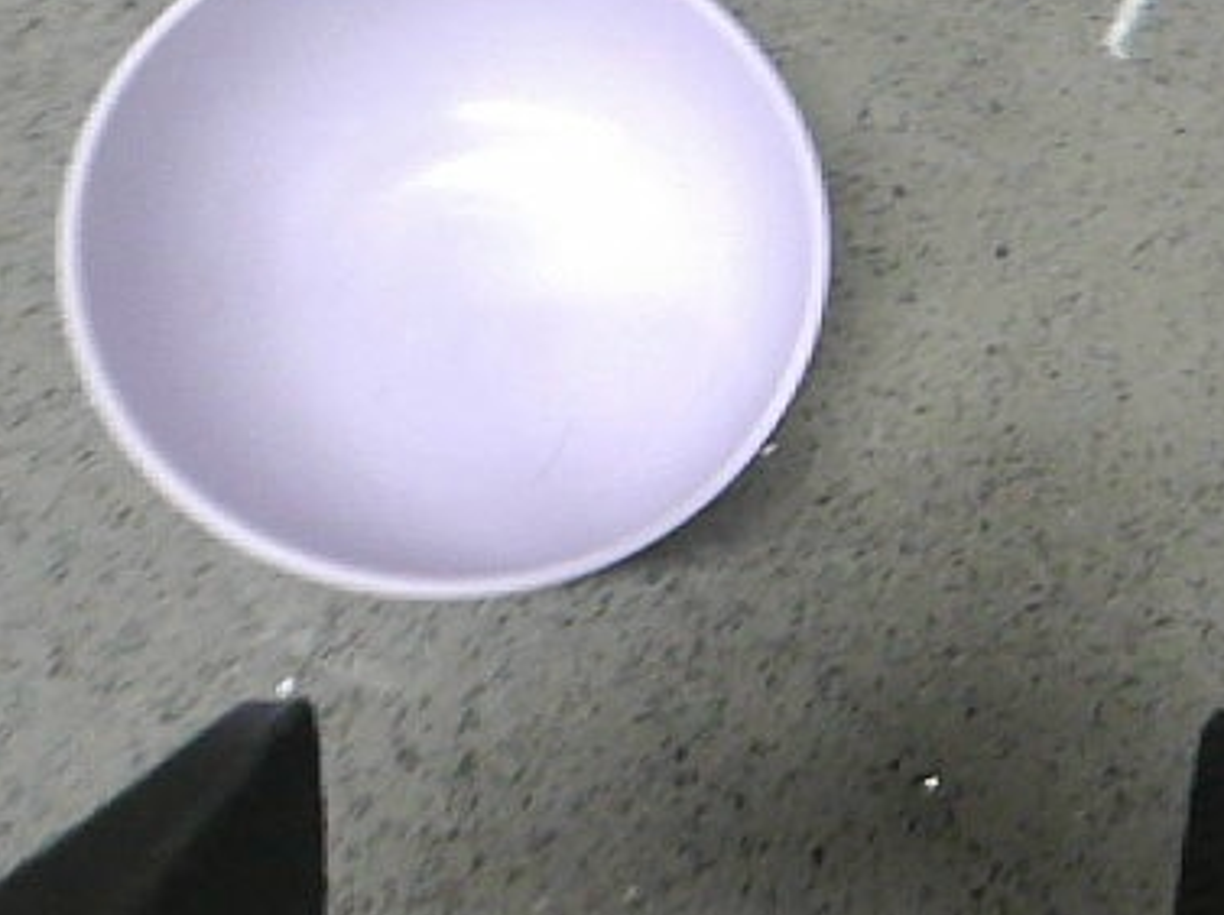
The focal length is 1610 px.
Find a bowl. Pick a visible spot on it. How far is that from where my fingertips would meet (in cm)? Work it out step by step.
Where the fingertips would meet: at (768, 826), depth ≈ 12.0 cm
Bowl: at (449, 199), depth ≈ 33.5 cm
Ahead = object depth − fingertip depth = 33.5 − 12.0 = 21.5 cm
Right of the fingertips ≈ -6.6 cm
Down from the fingertips ≈ -7.7 cm
Straight-line distance = √(ahead² + right² + down²) = √(21.5² + (-6.6)² + (-7.7)²) = 23.8 cm
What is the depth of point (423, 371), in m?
0.326
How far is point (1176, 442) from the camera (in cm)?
35.5
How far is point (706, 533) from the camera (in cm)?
33.4
